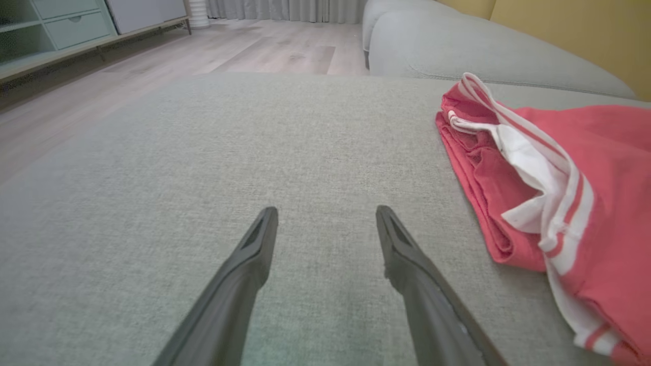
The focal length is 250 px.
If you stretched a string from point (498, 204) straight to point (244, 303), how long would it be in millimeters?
154 millimetres
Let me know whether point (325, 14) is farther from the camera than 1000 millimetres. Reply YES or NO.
YES
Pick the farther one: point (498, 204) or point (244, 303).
Point (498, 204)
